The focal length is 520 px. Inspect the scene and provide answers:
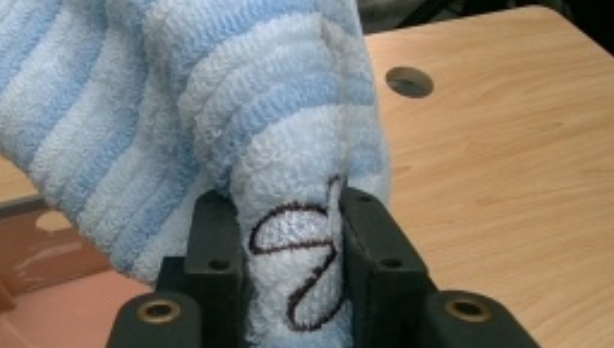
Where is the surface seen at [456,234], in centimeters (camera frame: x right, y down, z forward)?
(11.8, 4.9, 43.7)

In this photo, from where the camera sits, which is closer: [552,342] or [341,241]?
[341,241]

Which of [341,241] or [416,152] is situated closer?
[341,241]

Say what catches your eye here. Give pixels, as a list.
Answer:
- towel (178, 66)

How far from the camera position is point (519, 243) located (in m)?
0.440

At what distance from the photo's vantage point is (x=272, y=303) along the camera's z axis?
83 mm

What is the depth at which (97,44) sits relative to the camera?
0.095m

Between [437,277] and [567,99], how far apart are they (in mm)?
279

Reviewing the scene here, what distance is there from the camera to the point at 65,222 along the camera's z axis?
1.027 ft

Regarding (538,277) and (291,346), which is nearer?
(291,346)

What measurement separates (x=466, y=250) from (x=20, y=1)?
1.272 ft

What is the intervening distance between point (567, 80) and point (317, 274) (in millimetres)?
585

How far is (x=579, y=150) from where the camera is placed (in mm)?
525

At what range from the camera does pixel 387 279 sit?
7.6 centimetres

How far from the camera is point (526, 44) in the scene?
630mm

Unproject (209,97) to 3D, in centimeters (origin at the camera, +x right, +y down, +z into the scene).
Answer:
(-1.6, -1.3, 8.6)

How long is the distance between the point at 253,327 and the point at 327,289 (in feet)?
0.045

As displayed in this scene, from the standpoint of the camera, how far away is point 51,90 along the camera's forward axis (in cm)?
9.4
